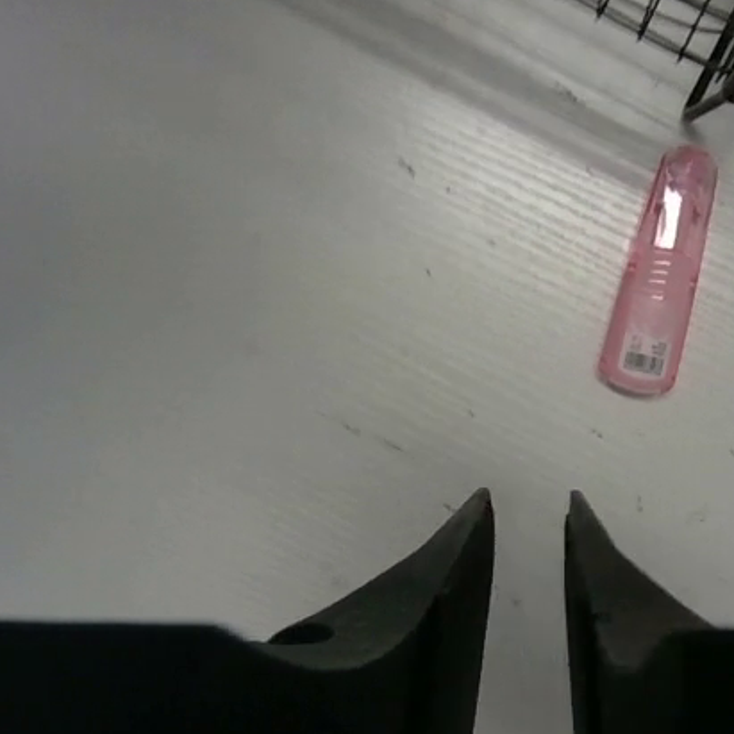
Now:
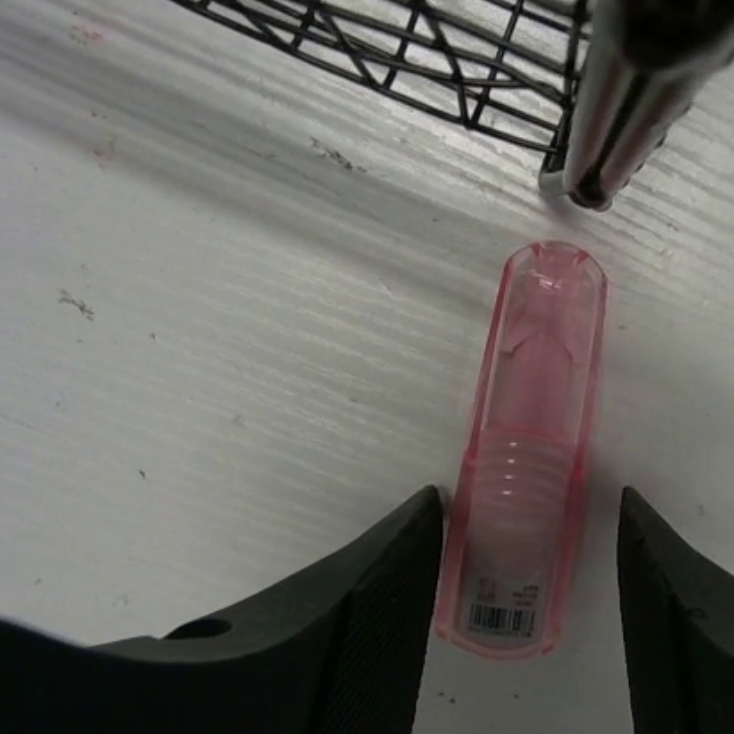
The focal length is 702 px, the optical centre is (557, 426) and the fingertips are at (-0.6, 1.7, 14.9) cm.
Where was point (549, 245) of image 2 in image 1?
[686, 147]
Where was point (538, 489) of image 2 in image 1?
[670, 283]
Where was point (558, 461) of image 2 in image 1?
[683, 268]
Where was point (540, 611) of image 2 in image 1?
[666, 359]
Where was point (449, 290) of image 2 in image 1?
[623, 176]
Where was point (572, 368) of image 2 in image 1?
[695, 216]
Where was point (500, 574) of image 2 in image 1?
[645, 333]
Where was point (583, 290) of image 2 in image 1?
[704, 174]
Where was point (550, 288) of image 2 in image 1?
[687, 169]
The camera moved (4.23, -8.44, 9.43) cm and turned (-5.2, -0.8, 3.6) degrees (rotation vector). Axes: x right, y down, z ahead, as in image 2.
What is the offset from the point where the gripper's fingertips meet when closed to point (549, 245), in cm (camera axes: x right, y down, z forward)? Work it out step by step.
Same point in image 1: (686, 147)
Lens distortion: small
Without the rotation = (686, 147) rotated by (5.2, 0.8, -3.6) degrees = (681, 61)
Parallax in y = 61 − 245 = -184 px
Pixels from centre = 61 − 426 = -365 px
Depth = (focal length × move down − pixels from centre × move ahead) ÷ parallax = (702 × (-8.44) − (-365) × 9.43) ÷ (-184) = (-5924.88 − (-3441.95)) ÷ (-184) = -2482.93 ÷ (-184) = 13.5 cm
Right of the camera = (x − centre x) × depth ÷ focal length = (549 − 557) × 13.5 ÷ 702 = -0.2 cm
Down from the camera = (y − centre y) × depth ÷ focal length = (245 − 426) × 13.5 ÷ 702 = -3.5 cm
From the fingertips = (right, down, depth) − fingertips = (-0.2, -3.5, 13.5) − (-0.6, 1.7, 14.9) = (0.4, -5.2, -1.4) cm
If I closed now, would that point be between the fingertips? no
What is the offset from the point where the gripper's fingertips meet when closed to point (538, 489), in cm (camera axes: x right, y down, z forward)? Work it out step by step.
Same point in image 1: (670, 283)
Lens distortion: small
Without the rotation = (670, 283) rotated by (5.2, 0.8, -3.6) degrees = (671, 207)
Parallax in y = 207 − 489 = -282 px
Pixels from centre = 207 − 426 = -219 px
Depth = (focal length × move down − pixels from centre × move ahead) ÷ parallax = (702 × (-8.44) − (-219) × 9.43) ÷ (-282) = (-5924.88 − (-2065.17)) ÷ (-282) = -3859.71 ÷ (-282) = 13.7 cm
Right of the camera = (x − centre x) × depth ÷ focal length = (538 − 557) × 13.7 ÷ 702 = -0.4 cm
Down from the camera = (y − centre y) × depth ÷ focal length = (489 − 426) × 13.7 ÷ 702 = 1.2 cm
From the fingertips = (right, down, depth) − fingertips = (-0.4, 1.2, 13.7) − (-0.6, 1.7, 14.9) = (0.2, -0.5, -1.2) cm
If I closed now, would that point be between the fingertips? maybe
